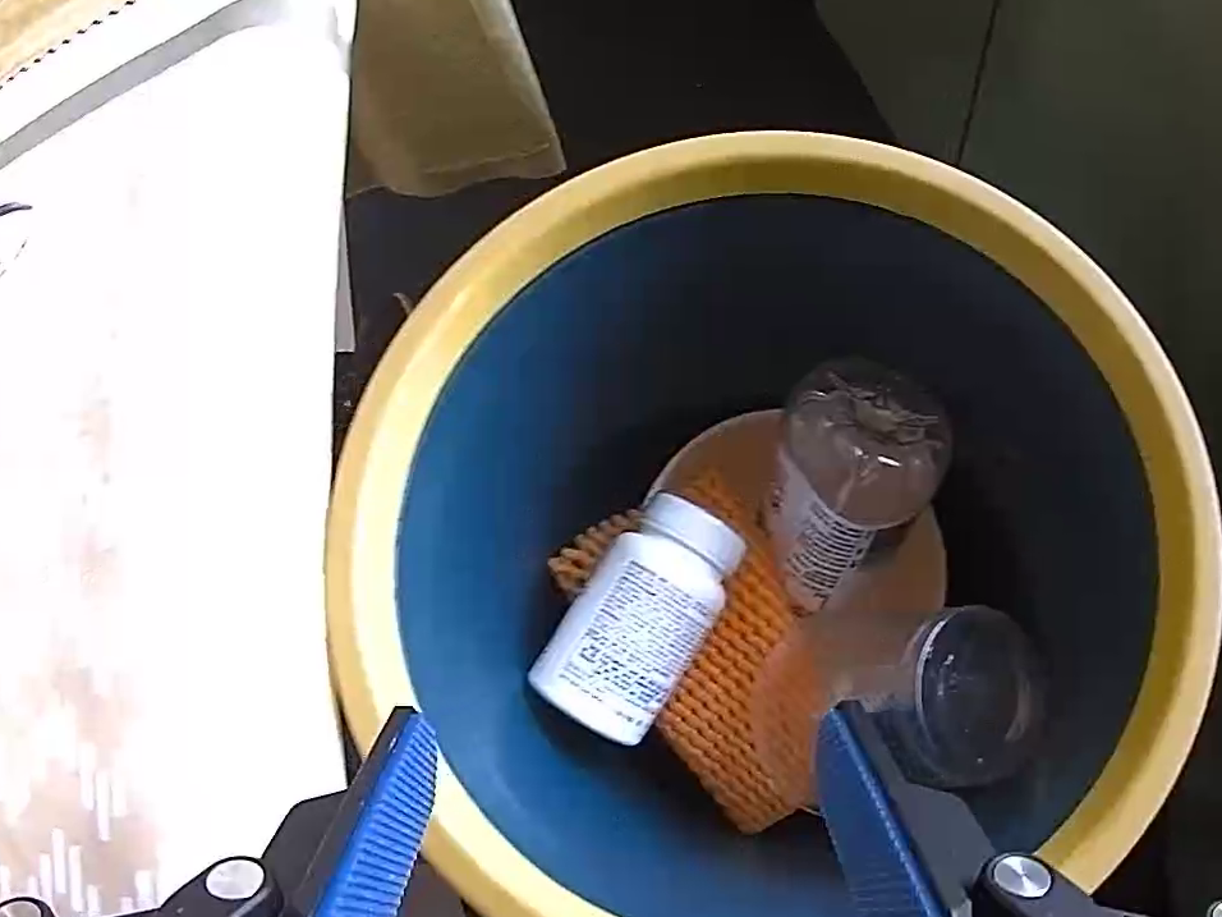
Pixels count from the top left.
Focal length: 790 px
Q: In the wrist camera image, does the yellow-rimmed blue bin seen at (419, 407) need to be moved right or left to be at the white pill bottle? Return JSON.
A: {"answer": "right"}
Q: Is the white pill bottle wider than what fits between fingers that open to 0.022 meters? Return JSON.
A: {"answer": true}
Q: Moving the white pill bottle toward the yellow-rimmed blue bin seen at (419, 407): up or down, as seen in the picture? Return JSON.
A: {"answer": "up"}
